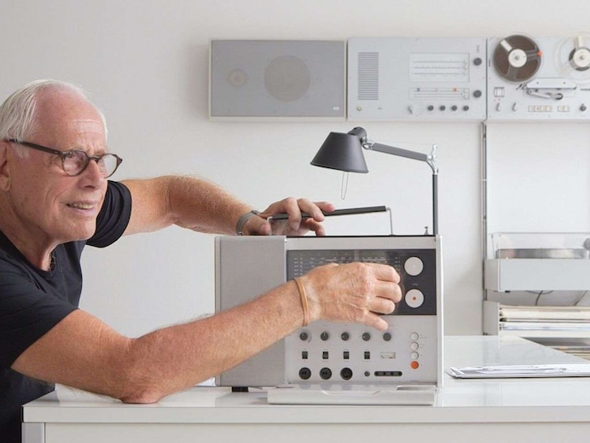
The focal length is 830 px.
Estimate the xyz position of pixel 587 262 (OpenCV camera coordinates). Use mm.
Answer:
(1258, 176, 3576)

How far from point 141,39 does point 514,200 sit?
1952 mm

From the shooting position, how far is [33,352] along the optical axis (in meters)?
1.34

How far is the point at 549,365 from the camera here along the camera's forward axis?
5.85 ft

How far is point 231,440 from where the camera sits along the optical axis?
132 centimetres

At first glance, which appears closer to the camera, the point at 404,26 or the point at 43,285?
the point at 43,285

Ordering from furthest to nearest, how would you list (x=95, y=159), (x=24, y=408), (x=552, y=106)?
1. (x=552, y=106)
2. (x=95, y=159)
3. (x=24, y=408)

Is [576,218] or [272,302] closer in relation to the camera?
[272,302]

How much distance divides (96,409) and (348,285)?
0.46 m

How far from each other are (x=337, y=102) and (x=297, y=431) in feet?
8.74

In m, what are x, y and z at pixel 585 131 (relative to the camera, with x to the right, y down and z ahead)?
(1.39, -0.43, 3.99)

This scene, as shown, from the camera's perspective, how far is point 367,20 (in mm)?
3987

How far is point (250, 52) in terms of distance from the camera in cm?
384

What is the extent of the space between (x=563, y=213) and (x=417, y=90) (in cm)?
93

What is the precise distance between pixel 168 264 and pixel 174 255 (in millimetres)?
50

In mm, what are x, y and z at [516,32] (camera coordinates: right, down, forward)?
(1055, -903, 3977)

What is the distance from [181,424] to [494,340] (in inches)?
57.4

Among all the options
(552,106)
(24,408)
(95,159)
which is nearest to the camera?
(24,408)

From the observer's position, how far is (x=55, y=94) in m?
1.58

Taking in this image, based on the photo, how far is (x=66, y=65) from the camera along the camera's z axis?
4.01 m

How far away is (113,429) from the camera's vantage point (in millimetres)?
1310

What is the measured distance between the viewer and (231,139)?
3.97 meters

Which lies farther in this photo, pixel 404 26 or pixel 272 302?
pixel 404 26
